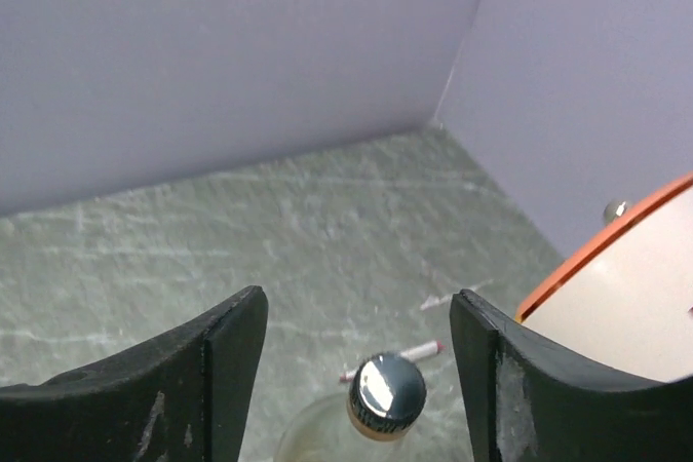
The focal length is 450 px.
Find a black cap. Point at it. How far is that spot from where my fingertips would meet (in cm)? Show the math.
Where the fingertips would meet: at (358, 300), depth ≈ 14.9 cm
Black cap: at (387, 387), depth ≈ 16.6 cm
Forward = object depth - fingertip depth = 16.6 - 14.9 = 1.7 cm
Right of the fingertips ≈ 1.0 cm
Down from the fingertips ≈ 3.5 cm
Distance = sqrt(forward^2 + right^2 + down^2) = sqrt(1.7^2 + 1.0^2 + 3.5^2) = 4.0 cm
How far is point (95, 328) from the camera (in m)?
0.419
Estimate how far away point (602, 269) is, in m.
0.263
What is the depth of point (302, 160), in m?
0.620
